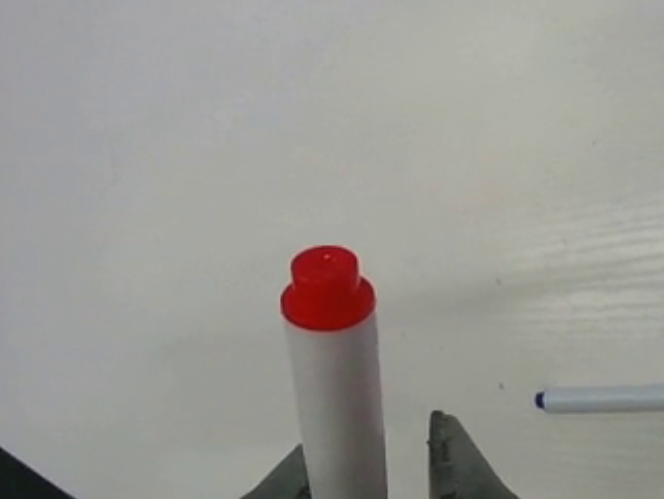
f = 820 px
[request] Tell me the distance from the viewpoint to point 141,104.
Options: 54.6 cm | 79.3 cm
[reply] 54.6 cm
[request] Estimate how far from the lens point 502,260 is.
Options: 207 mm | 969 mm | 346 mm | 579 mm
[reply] 346 mm
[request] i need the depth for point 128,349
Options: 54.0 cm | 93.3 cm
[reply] 54.0 cm
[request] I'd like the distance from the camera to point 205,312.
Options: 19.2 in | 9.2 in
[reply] 19.2 in
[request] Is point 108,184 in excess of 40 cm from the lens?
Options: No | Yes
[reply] Yes
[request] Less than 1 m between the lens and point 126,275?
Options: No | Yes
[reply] Yes
